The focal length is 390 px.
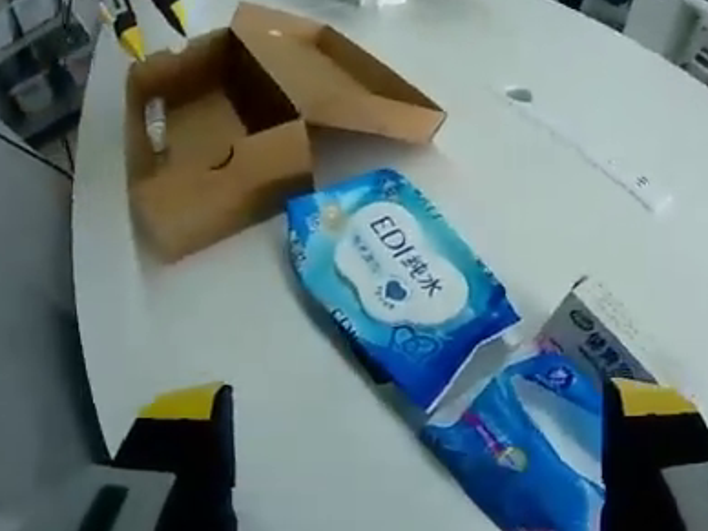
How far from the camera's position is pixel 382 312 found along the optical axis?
0.26 meters

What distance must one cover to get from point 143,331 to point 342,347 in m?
0.17

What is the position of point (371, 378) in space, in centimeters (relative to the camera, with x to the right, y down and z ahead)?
(1.0, 8.0, 26.3)

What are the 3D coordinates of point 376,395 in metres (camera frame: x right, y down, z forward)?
(0.013, 0.090, 0.256)

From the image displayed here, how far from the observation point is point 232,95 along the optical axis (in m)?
0.48

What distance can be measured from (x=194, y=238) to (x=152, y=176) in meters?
0.14

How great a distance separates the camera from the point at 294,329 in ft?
0.95

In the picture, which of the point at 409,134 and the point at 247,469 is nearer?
the point at 247,469

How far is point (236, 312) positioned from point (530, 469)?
0.23 m

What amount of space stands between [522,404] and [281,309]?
0.19 m

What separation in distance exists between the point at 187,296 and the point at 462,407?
234mm

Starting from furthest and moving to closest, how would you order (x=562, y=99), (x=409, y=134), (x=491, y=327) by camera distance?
(x=562, y=99), (x=409, y=134), (x=491, y=327)

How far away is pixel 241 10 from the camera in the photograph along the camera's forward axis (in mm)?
432

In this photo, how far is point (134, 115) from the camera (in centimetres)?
36.5

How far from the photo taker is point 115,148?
0.44 m

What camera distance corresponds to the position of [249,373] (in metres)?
0.27

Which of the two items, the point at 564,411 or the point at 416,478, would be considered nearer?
the point at 564,411

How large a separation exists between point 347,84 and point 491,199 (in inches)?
9.74

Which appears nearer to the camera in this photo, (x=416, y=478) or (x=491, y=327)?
(x=416, y=478)

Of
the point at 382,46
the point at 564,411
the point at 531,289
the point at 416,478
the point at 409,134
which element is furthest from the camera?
the point at 382,46

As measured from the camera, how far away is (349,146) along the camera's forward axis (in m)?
0.41

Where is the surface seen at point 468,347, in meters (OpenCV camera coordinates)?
(0.072, 0.054, 0.236)

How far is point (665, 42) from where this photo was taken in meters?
1.73
